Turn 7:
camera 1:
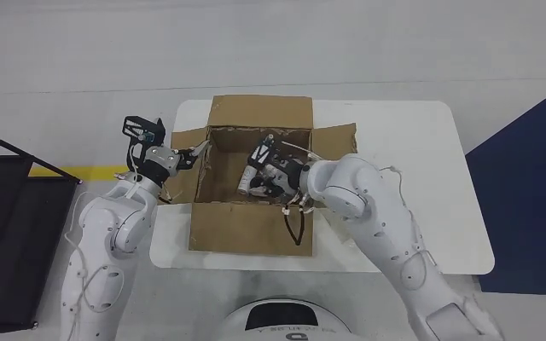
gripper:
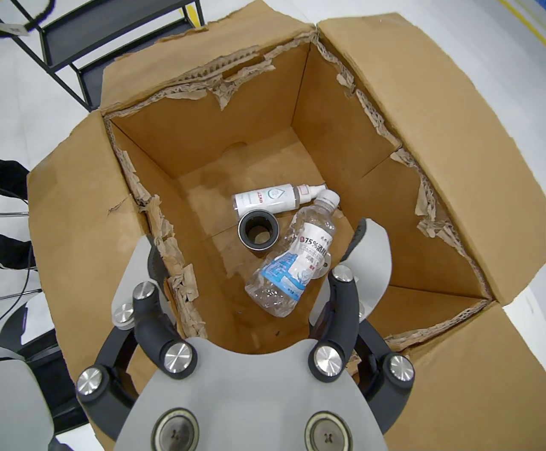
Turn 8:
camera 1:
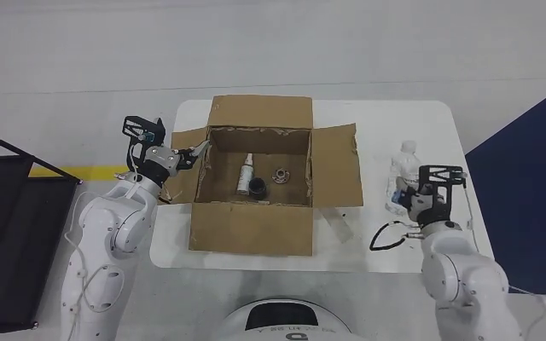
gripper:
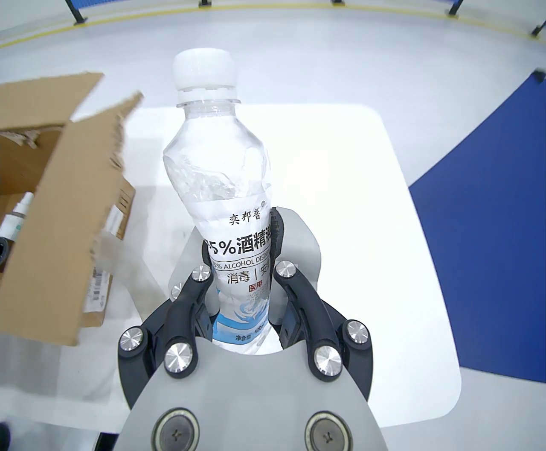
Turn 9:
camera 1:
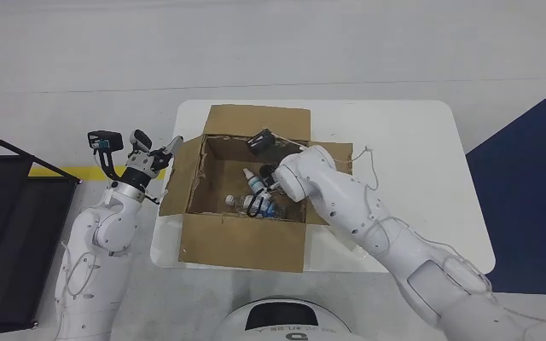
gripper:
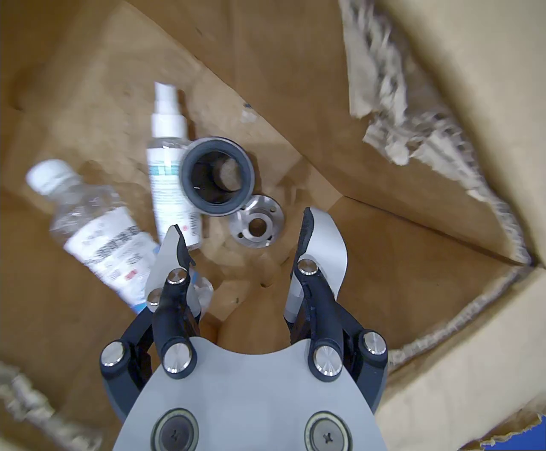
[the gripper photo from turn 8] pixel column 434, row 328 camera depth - 29.0 cm
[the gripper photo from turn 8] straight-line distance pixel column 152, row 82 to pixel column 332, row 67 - 141.4 cm
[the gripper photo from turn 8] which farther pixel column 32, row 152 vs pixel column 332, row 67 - Pixel column 332, row 67
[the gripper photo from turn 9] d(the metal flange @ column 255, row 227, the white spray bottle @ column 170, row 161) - 9.6 cm
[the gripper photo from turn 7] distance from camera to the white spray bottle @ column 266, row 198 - 28.8 cm
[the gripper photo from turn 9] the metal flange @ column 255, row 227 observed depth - 20.7 cm
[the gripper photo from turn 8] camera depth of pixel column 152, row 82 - 151.4 cm
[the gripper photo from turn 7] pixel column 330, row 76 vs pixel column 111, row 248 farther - Pixel column 330, row 76
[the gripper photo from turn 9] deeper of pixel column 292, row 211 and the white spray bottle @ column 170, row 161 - Pixel column 292, row 211
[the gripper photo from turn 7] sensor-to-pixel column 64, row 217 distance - 18.2 cm
